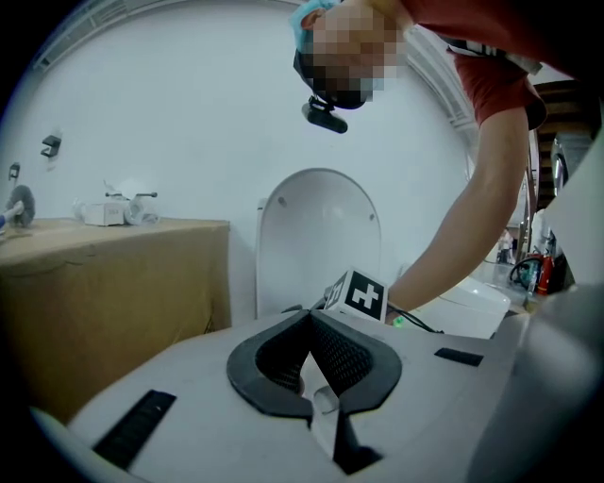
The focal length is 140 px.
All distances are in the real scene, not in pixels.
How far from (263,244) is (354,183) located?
11.52 inches

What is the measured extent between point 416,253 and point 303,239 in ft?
3.304

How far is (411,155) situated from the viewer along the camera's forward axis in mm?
776

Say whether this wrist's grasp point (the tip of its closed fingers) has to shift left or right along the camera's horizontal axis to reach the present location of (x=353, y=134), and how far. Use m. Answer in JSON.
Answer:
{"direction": "right", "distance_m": 0.240}

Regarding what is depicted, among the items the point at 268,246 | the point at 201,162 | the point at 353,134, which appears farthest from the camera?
the point at 353,134

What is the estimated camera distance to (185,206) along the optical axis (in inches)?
15.80

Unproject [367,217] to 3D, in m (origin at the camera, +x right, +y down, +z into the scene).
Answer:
(0.185, -0.067, 0.395)

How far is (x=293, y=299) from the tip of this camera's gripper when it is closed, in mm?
236

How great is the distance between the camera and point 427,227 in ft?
3.012

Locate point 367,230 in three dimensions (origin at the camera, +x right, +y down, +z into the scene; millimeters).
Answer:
(185, -28, 397)

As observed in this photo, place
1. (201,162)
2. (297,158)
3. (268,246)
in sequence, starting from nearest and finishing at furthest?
(268,246) → (201,162) → (297,158)

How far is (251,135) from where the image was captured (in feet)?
1.483

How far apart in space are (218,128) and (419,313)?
1.237 m

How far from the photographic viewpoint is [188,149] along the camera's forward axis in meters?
0.375

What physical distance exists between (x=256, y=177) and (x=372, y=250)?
46.6 cm

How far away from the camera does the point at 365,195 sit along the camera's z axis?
38.8cm

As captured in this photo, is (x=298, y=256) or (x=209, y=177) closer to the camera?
(x=298, y=256)

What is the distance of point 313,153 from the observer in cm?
54.6

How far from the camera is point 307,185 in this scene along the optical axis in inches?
12.77

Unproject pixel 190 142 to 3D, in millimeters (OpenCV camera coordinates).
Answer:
(-415, -354, 373)

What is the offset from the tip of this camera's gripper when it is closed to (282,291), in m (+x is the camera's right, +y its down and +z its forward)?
(-0.058, 0.063, 0.203)

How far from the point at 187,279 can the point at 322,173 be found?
13.77 inches

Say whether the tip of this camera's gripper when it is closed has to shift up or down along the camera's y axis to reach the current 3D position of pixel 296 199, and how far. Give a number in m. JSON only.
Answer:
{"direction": "up", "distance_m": 0.146}

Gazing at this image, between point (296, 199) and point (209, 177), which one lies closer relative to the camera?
point (296, 199)

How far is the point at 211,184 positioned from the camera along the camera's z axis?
0.427m

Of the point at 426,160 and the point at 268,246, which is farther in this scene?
the point at 426,160

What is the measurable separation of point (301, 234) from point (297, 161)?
0.361 m
